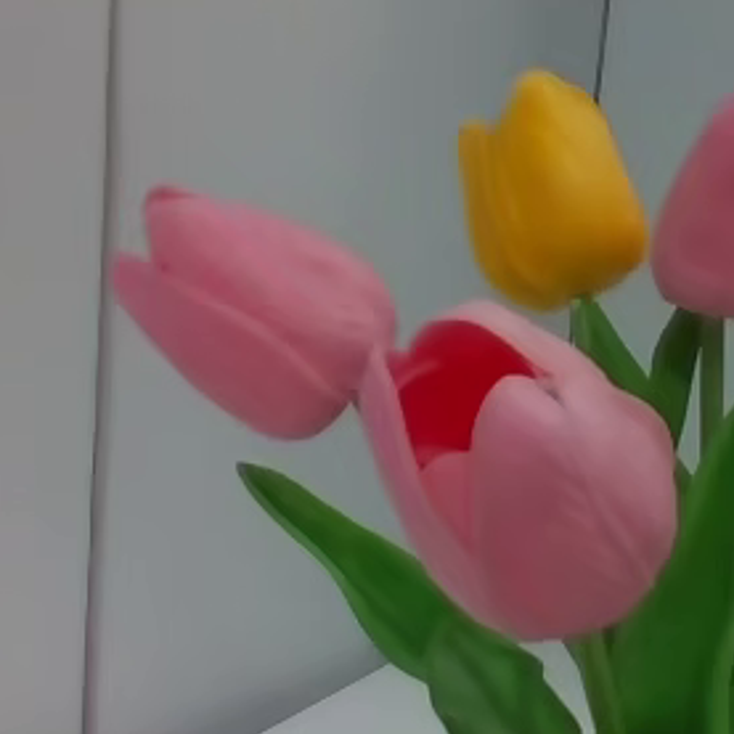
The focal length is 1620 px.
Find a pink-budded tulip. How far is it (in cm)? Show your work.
Location: (268, 314)
Opposite edges: (197, 386), (296, 227)
Span in pixels = sqrt((296 - 197)^2 + (386 - 227)^2) = 187 px
Actual span: about 3.0 cm
Distance = focal length * actual span / span in pixels = 1620 * 3.0 / 187 = 26.0 cm
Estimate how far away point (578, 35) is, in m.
1.027
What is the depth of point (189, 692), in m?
0.768
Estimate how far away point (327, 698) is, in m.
0.815
